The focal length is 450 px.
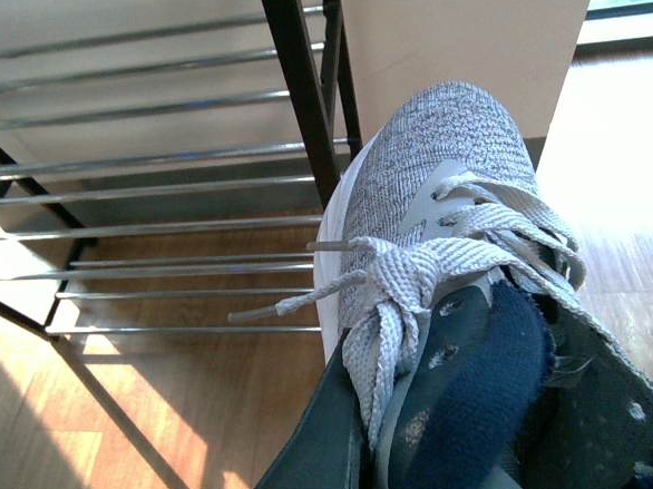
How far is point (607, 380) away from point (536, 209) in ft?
0.151

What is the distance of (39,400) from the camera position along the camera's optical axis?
2.322 feet

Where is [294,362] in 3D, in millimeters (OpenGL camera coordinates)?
(-48, -179, -674)

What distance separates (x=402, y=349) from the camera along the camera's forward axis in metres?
0.072

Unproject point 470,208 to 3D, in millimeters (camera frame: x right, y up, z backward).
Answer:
(35, 9, -107)

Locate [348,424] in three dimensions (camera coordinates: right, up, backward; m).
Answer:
(0.003, -0.026, -0.063)

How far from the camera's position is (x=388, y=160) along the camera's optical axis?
0.154 meters

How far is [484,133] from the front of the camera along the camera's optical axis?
14.9cm

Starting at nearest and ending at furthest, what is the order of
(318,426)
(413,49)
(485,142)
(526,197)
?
(318,426) < (526,197) < (485,142) < (413,49)

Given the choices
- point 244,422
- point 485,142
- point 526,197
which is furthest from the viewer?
point 244,422

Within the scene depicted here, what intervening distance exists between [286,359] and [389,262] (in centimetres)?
62.9

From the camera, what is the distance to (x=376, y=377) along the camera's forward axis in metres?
0.069

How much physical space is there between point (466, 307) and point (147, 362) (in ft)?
2.402

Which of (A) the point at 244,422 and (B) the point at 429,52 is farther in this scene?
(A) the point at 244,422

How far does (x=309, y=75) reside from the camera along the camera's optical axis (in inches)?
11.75

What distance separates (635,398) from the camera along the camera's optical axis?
0.244 feet

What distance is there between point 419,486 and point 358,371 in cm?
1.8

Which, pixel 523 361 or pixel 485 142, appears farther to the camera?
pixel 485 142

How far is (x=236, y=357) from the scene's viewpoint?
2.276 ft

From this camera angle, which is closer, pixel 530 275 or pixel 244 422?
pixel 530 275

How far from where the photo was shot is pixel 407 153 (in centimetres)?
15.0

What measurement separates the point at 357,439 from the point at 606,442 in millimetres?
49

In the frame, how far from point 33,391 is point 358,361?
833mm
